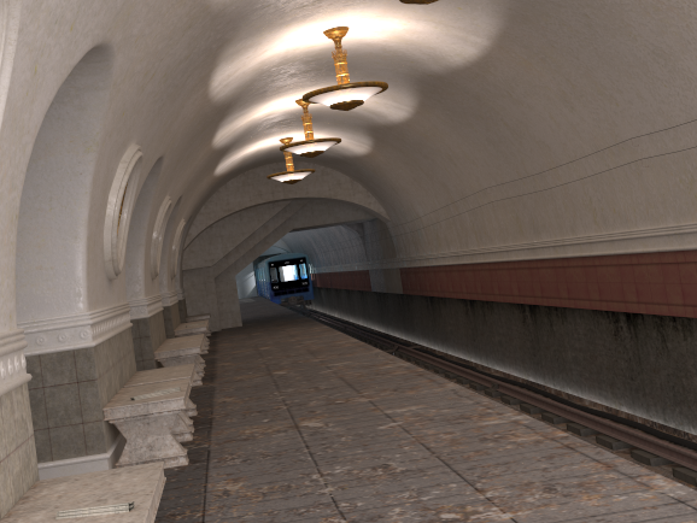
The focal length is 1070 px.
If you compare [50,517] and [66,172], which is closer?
[50,517]

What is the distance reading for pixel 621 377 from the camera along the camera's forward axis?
13.4 metres

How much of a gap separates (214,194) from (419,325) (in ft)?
19.8

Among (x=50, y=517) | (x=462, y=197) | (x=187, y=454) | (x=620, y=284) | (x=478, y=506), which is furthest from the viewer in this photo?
(x=462, y=197)

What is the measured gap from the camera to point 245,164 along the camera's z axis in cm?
2452

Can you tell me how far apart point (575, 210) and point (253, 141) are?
8607 millimetres

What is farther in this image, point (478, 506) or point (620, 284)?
point (620, 284)

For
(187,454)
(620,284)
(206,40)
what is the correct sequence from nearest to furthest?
(187,454), (206,40), (620,284)

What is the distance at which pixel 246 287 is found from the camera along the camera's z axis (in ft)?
211

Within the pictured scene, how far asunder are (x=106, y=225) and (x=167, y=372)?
6.63 feet

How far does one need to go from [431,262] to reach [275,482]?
16793 millimetres

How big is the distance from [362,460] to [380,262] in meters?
23.6

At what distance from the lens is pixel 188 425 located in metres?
9.67

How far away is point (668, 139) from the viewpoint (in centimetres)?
1043

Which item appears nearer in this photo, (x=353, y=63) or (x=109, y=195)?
(x=109, y=195)

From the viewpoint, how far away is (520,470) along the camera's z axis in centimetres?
631

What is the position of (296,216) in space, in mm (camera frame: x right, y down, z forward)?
(-1435, -1237, 29094)

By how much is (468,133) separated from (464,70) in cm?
266

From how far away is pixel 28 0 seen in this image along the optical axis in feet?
14.2

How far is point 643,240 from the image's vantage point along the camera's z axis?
11.8 m

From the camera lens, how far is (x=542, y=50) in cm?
1136

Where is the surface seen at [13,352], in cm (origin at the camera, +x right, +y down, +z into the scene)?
(-156, 42, 493)

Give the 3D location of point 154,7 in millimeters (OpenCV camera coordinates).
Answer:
(-1294, -1698, 7010)
